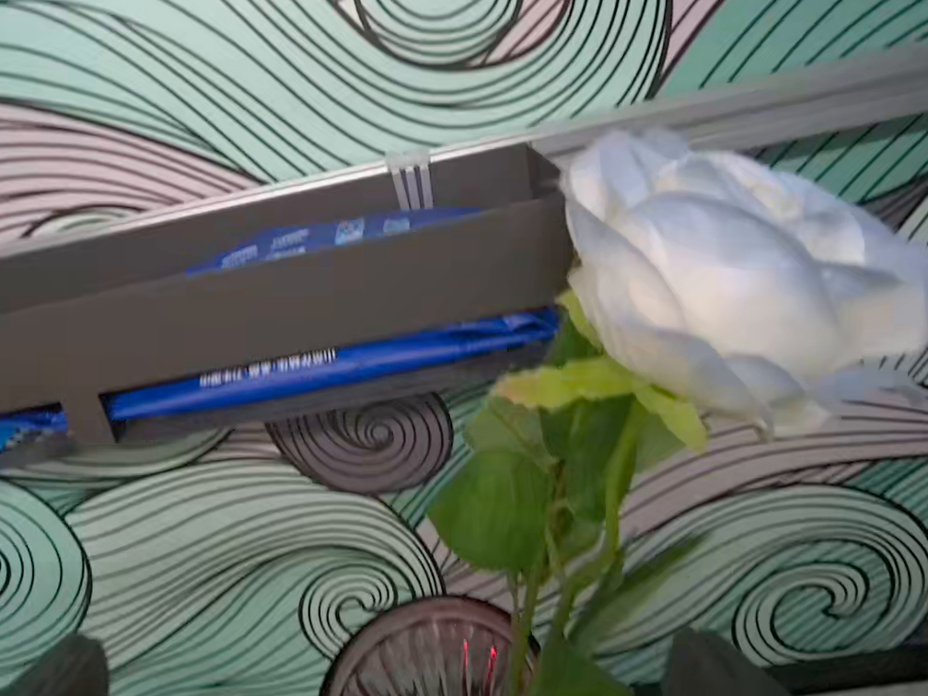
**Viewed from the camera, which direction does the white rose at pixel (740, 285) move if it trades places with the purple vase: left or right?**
Left

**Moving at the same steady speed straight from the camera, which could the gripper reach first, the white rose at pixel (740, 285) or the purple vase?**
The white rose

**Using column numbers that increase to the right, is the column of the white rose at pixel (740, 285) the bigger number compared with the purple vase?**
Yes

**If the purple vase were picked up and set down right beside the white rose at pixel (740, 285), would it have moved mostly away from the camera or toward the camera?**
Toward the camera

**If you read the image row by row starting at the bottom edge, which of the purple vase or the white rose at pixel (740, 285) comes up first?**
The purple vase

